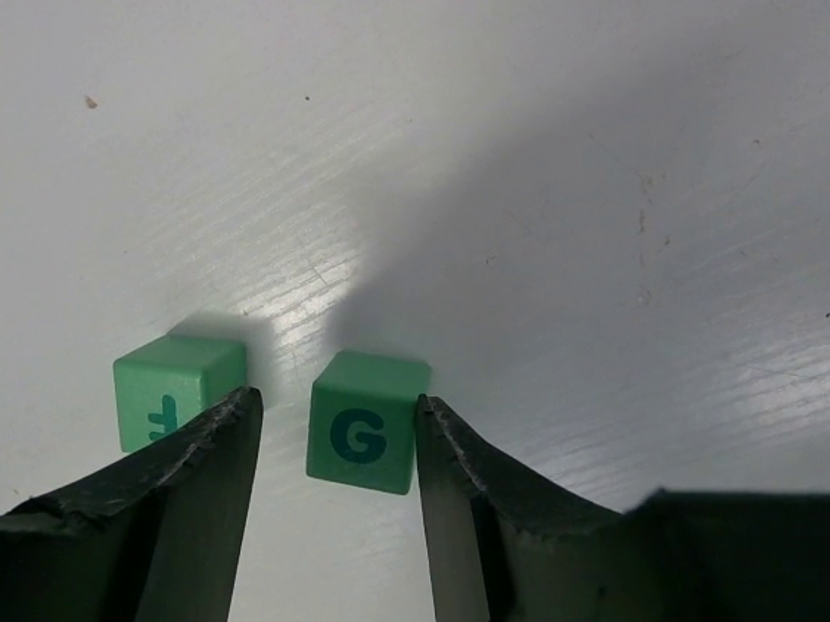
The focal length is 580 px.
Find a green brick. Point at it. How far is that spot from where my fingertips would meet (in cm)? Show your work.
Where the fingertips would meet: at (334, 404), depth ≈ 14.9 cm
Green brick: at (366, 394), depth ≈ 15.3 cm
Forward = object depth − fingertip depth = 15.3 − 14.9 = 0.4 cm
Right of the fingertips ≈ 0.8 cm
Down from the fingertips ≈ -0.2 cm
Straight-line distance = √(forward² + right² + down²) = √(0.4² + 0.8² + (-0.2)²) = 0.9 cm
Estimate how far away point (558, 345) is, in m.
0.167
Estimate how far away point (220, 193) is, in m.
0.177
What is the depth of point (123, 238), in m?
0.188
